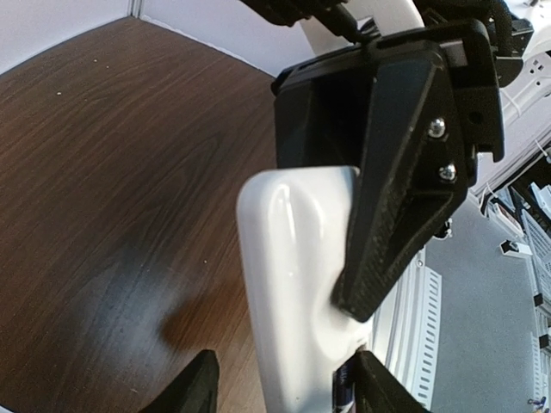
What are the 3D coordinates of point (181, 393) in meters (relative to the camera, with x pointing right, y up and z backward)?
(-0.027, -0.047, -0.064)

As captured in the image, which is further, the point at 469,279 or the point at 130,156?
the point at 469,279

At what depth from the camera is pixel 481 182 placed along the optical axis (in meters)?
0.61

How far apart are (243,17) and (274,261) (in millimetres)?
659

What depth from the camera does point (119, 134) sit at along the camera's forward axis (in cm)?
33.4

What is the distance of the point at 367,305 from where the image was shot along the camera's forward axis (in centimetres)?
7.5

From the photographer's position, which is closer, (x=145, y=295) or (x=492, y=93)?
(x=492, y=93)

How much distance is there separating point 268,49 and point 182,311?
0.57 metres

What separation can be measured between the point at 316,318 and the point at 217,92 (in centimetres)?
46.6

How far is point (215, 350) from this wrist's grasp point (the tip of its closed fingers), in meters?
0.18

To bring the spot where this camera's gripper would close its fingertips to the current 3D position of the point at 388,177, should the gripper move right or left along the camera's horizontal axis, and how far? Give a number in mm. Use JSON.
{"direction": "right", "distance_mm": 26}

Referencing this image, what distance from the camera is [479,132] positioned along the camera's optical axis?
0.09m

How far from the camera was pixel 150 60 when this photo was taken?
17.59 inches

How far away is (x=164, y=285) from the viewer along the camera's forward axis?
0.26 metres

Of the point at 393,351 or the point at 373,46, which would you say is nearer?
the point at 373,46

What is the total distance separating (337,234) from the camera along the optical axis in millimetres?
73

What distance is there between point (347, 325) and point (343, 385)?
23 millimetres

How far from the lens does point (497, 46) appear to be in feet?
0.42

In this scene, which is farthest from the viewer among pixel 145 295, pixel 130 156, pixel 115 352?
pixel 130 156

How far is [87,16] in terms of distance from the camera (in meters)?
0.45

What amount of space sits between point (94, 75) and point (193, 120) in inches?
8.21

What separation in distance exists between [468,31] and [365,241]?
8.1 centimetres

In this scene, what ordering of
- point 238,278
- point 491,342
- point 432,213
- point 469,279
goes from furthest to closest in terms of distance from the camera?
point 469,279 > point 491,342 > point 238,278 > point 432,213

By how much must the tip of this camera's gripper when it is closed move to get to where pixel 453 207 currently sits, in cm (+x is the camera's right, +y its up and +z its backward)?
(6.5, 5.6, -0.7)

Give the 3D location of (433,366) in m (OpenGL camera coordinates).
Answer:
(0.200, -0.200, -0.314)

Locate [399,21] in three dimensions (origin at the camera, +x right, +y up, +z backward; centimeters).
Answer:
(4.5, 7.4, -8.8)

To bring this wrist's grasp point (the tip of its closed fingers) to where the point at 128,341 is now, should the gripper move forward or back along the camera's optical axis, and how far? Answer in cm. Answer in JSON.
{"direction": "forward", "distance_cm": 12.4}
